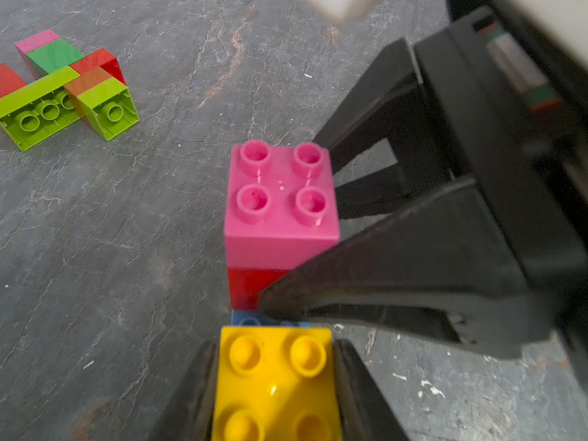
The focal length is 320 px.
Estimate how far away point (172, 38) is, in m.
0.347
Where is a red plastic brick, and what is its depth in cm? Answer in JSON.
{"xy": [250, 288], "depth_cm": 11.1}
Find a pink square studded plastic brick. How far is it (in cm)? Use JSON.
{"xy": [279, 200], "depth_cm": 9.4}
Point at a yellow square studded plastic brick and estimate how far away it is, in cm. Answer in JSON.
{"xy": [274, 393], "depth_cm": 8.4}
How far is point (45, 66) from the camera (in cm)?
26.0
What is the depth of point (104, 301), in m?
0.189
